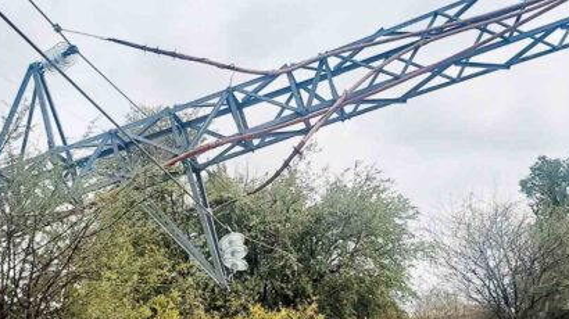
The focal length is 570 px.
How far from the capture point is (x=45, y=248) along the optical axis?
5.38 m

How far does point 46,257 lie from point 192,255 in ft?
9.97

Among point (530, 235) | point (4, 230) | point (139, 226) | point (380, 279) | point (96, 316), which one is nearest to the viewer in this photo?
point (4, 230)

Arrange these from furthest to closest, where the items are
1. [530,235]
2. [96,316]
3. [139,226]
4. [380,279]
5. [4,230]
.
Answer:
[530,235] → [380,279] → [139,226] → [96,316] → [4,230]

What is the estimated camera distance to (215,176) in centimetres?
1739

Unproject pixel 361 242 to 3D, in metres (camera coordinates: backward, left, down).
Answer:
(-16.80, -2.26, 2.44)

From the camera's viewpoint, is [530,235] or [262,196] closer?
[262,196]

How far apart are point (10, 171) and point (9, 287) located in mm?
1122

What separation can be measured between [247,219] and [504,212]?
35.9 feet

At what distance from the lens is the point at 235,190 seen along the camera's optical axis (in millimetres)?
16895

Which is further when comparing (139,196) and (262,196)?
(262,196)

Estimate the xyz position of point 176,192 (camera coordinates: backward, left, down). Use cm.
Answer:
(-1423, 271, 82)

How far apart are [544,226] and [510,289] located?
2.69 m

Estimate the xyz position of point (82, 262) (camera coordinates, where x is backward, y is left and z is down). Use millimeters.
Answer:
(-5557, 2001, 1024)

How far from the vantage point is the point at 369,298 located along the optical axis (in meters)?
16.9

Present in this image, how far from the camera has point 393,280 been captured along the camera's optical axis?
16899 mm

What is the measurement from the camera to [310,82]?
7.60 metres

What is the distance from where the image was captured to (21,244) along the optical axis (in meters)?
5.21

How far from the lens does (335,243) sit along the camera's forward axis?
55.4ft

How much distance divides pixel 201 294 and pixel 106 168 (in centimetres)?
502

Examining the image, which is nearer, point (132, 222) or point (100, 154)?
point (132, 222)

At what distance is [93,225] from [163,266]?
5.36m

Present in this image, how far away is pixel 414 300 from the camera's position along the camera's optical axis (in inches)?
716
